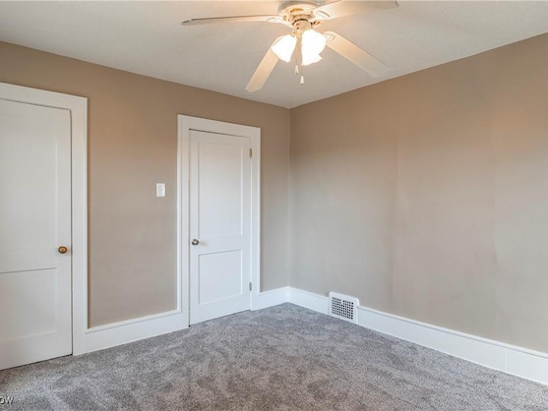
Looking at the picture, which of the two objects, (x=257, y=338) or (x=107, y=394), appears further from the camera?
(x=257, y=338)

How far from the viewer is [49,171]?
8.85ft

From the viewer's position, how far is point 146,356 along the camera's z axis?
110 inches

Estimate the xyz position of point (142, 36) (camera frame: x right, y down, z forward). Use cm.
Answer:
(-93, -118, 243)

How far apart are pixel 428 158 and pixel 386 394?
1907mm

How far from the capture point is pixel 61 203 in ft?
9.02

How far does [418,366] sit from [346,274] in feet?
3.91

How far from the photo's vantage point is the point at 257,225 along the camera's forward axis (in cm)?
402

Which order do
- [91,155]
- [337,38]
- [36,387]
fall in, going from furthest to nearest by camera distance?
[91,155]
[36,387]
[337,38]

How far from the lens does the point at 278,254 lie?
14.0ft

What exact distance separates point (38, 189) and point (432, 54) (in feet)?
10.6

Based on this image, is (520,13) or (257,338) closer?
(520,13)

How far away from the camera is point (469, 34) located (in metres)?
2.38

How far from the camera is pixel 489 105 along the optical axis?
2.64 meters

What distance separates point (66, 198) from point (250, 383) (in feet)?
6.62

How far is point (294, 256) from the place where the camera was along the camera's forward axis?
4277 millimetres

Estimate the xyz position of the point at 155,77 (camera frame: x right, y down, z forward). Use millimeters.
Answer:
(-1104, -1199, 3228)

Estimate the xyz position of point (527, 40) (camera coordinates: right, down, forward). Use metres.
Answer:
(1.79, -1.16, 2.44)

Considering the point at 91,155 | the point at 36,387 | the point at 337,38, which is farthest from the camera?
the point at 91,155

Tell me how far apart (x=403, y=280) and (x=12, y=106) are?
3.49 metres

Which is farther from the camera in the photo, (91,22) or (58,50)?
(58,50)

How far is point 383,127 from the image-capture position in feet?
10.9

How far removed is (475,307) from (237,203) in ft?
8.03
